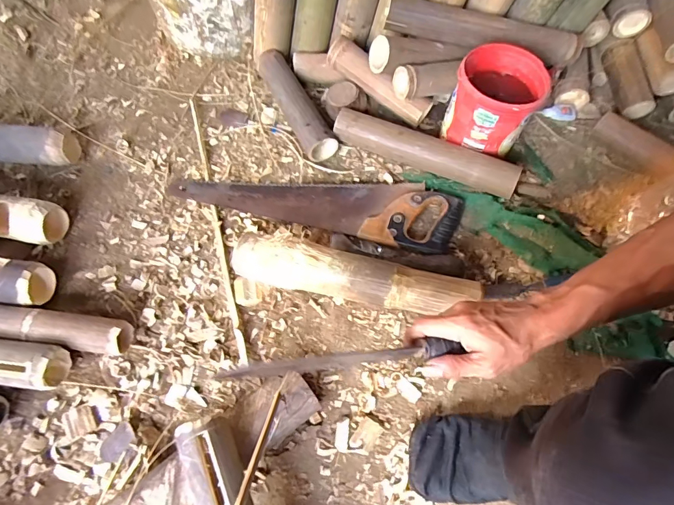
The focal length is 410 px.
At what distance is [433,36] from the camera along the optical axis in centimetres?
72.8

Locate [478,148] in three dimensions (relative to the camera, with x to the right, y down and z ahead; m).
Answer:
(0.245, -0.179, 0.704)

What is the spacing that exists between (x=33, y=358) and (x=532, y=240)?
739 mm

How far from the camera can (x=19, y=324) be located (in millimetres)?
569

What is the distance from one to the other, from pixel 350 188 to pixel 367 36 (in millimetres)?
331

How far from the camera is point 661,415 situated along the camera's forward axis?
0.514 ft

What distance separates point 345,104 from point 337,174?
131mm

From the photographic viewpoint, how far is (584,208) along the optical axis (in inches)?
28.15

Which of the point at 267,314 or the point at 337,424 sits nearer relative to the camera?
the point at 337,424

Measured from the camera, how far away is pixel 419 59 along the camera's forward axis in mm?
710

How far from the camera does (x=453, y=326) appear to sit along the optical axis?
0.393 meters

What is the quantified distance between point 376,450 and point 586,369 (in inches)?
12.74

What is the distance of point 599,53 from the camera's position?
2.732ft

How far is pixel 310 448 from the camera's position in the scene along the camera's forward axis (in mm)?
539

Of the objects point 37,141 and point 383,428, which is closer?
point 383,428

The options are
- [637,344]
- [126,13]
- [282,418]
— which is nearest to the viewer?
[282,418]

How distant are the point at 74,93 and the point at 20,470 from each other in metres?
0.712

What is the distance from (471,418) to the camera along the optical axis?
542 millimetres

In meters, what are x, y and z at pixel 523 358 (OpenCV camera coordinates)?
(0.175, 0.100, 0.383)

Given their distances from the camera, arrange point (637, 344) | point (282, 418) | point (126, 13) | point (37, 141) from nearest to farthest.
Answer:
point (282, 418)
point (637, 344)
point (37, 141)
point (126, 13)

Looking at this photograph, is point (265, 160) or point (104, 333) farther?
point (265, 160)

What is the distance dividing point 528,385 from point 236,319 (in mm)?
438

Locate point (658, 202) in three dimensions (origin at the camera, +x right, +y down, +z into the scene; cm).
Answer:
(50.1, -7.8, 63.6)
